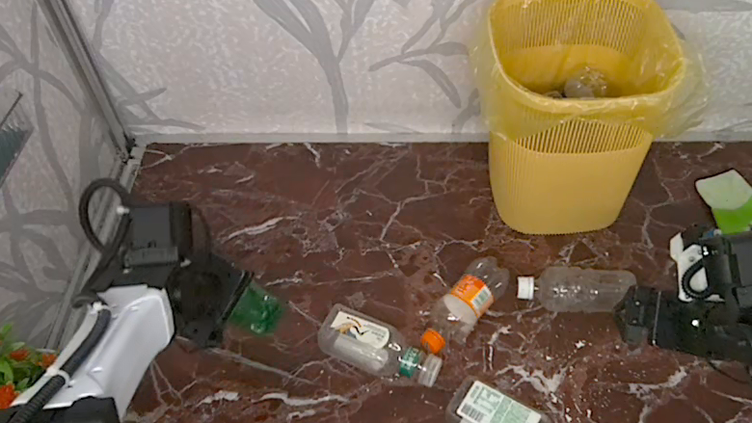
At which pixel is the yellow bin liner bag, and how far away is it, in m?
(546, 51), 1.097 m
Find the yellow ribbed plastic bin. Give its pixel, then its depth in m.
(584, 81), 1.081 m
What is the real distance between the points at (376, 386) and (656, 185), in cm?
57.5
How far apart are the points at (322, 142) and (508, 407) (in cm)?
57.7
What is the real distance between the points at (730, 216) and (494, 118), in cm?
45.8
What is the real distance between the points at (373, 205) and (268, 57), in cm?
29.8
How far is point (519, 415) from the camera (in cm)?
88.1
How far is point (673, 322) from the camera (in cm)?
79.4
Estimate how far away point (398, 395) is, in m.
0.941
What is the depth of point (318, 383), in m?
0.951
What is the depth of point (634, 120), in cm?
88.7
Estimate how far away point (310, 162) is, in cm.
121.8
